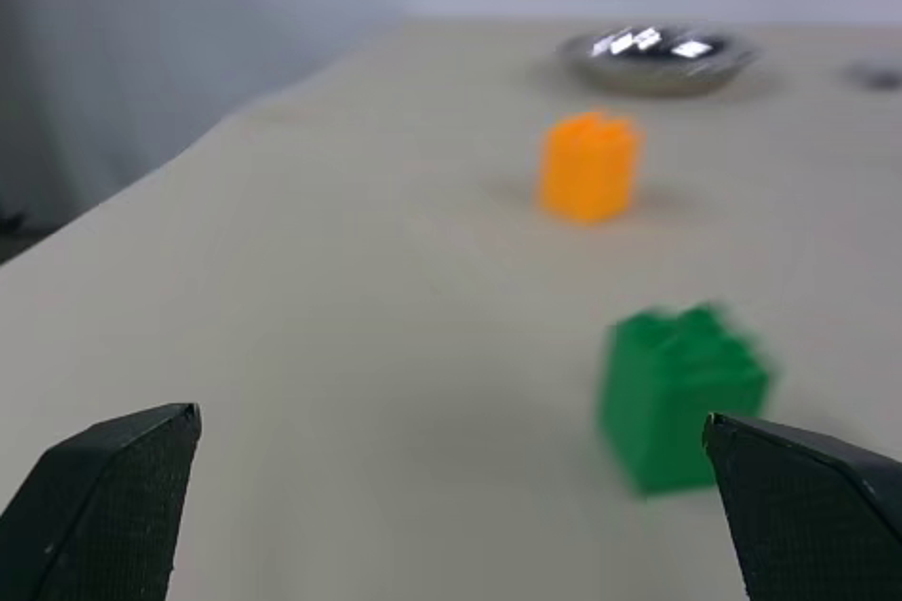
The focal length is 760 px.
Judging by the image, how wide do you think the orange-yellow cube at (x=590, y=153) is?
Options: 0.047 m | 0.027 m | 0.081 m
0.047 m

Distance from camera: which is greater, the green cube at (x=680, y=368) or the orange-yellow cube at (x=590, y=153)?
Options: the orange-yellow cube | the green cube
the orange-yellow cube

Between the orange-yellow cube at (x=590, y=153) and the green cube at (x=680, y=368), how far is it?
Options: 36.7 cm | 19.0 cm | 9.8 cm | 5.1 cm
19.0 cm

